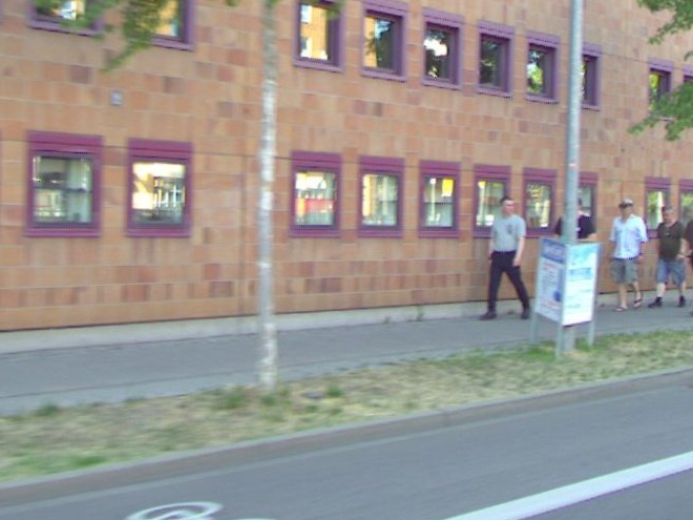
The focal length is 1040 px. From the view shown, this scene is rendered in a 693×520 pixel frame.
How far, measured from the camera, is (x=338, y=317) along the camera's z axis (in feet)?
43.7

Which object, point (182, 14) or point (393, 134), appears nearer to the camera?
point (182, 14)

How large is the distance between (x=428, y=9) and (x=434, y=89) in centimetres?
103

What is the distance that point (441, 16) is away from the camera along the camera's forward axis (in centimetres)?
1449

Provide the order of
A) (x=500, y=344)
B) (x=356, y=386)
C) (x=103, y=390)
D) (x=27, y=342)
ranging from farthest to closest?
(x=500, y=344) → (x=27, y=342) → (x=356, y=386) → (x=103, y=390)

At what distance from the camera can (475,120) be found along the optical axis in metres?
15.1

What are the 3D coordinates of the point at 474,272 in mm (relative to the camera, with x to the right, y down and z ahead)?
(1776, 162, 15215)

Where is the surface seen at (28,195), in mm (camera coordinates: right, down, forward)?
(-3142, -606, 10023)

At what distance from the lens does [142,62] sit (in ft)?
35.9

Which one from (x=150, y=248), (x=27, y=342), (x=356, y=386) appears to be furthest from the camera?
(x=150, y=248)

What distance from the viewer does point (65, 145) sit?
10.3 meters

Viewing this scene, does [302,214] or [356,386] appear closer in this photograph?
[356,386]

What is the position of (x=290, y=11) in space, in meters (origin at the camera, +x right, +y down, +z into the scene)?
(-0.68, -2.87, 12.43)

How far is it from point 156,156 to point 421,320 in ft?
14.8

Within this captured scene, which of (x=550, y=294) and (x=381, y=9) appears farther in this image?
(x=381, y=9)

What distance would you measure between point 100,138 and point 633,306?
9654 millimetres

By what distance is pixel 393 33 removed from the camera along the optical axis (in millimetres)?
13983

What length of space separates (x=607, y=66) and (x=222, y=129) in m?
8.22

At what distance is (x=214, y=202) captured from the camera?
462 inches

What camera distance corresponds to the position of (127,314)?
1097 centimetres

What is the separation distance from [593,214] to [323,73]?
447cm

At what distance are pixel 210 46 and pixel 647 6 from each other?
961 centimetres

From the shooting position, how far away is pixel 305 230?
12.8 metres
